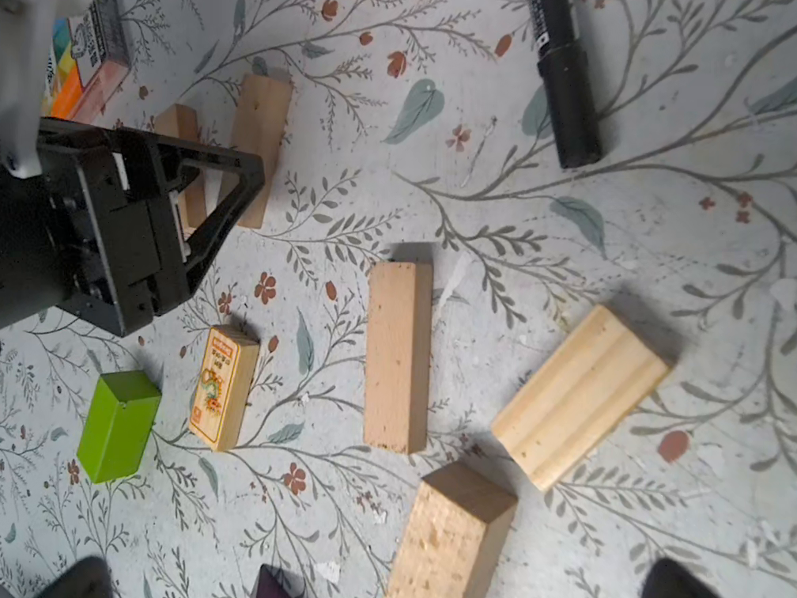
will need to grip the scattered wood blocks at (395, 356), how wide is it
28 millimetres
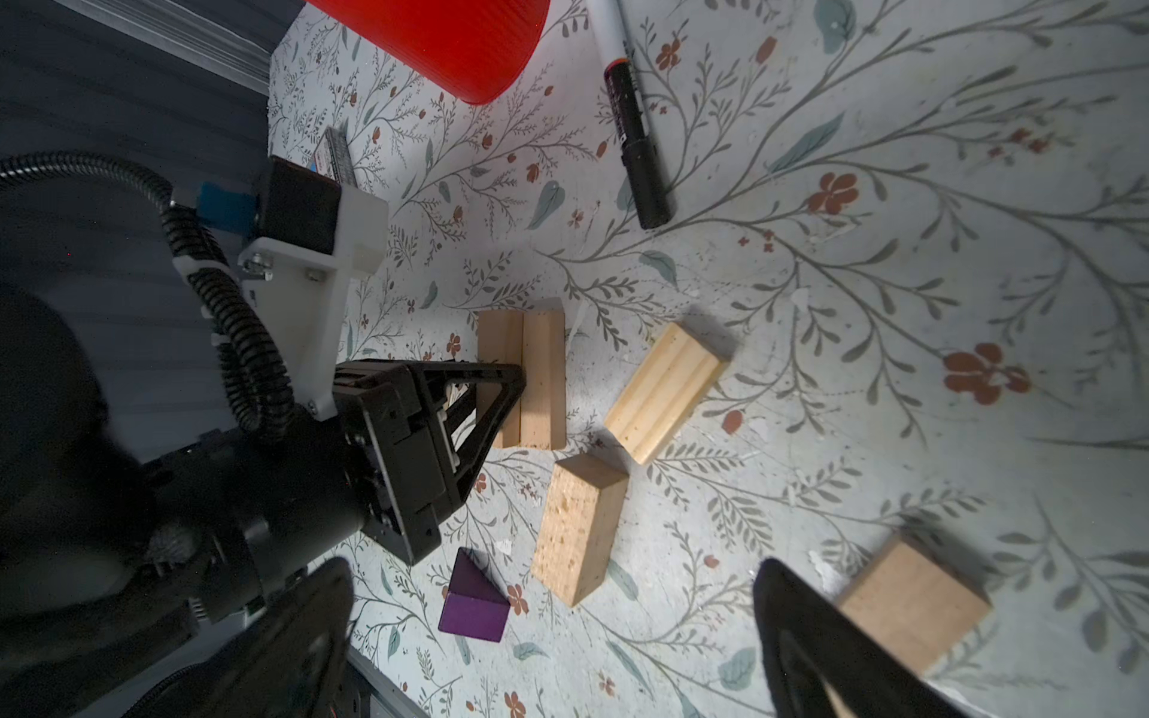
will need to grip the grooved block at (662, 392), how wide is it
30 millimetres
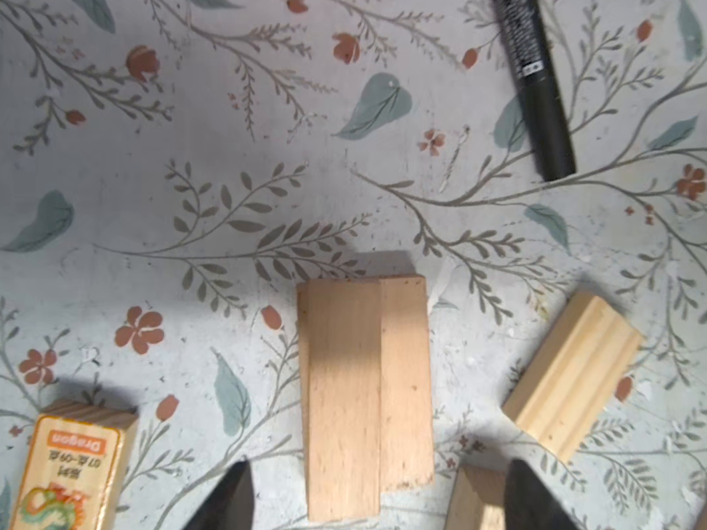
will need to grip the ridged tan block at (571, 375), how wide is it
34 millimetres
